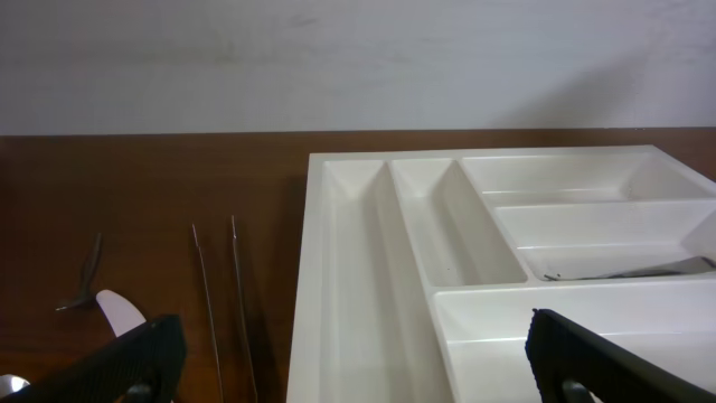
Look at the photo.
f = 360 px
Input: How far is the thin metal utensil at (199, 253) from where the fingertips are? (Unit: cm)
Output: 30.7 cm
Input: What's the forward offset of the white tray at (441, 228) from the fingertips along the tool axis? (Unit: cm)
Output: 26.4 cm
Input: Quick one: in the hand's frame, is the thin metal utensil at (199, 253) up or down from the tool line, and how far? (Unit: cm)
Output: down: 13.1 cm
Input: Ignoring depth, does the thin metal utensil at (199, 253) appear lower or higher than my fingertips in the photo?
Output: higher
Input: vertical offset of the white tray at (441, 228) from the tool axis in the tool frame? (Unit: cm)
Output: down: 12.3 cm
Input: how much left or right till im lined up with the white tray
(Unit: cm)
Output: right: 8.7 cm
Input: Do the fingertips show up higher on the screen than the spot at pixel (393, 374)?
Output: yes
